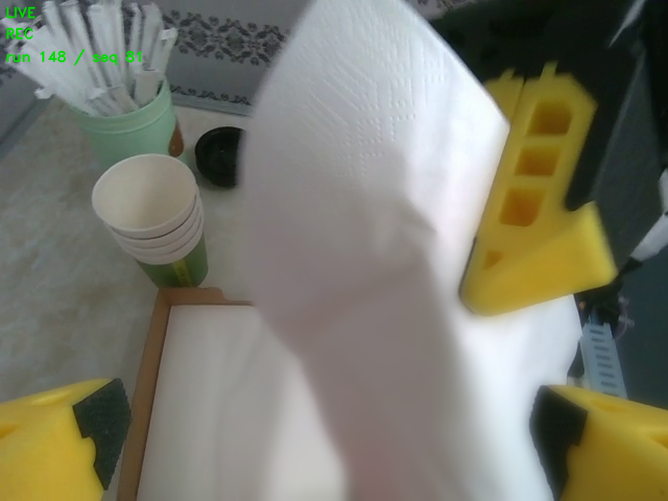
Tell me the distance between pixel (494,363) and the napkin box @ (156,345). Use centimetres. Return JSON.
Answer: {"estimate_cm": 38.4}
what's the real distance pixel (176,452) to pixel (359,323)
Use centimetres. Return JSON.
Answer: {"estimate_cm": 34.6}
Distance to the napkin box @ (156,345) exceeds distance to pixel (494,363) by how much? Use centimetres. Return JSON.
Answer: {"estimate_cm": 30.2}
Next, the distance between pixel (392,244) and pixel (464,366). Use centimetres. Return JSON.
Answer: {"estimate_cm": 4.3}
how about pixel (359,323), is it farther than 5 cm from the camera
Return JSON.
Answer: {"estimate": true}
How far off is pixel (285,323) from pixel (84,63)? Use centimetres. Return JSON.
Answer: {"estimate_cm": 43.8}
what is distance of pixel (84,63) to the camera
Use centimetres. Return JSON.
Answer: {"estimate_cm": 43.4}
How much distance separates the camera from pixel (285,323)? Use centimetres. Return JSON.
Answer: {"estimate_cm": 15.2}
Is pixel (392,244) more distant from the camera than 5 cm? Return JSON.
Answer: {"estimate": true}
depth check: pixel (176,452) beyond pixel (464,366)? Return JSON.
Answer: {"estimate": true}
